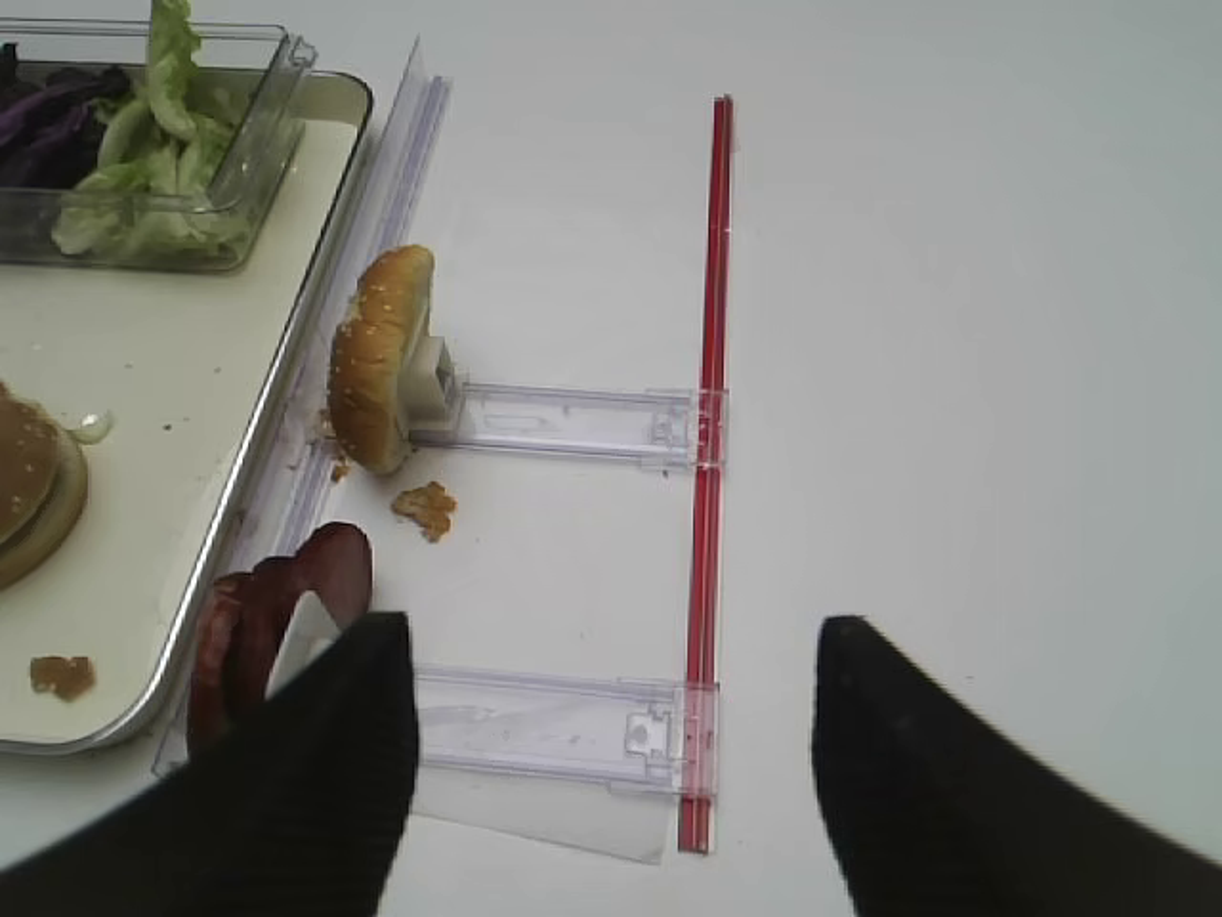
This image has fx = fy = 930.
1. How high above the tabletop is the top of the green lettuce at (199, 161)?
Its top is 34 mm up.
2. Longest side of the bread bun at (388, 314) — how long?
I'd say 83 mm.
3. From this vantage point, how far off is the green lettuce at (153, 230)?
Approximately 433 mm.
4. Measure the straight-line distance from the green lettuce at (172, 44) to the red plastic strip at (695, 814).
Somewhere around 429 mm.
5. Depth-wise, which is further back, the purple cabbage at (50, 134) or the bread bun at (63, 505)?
That would be the purple cabbage.
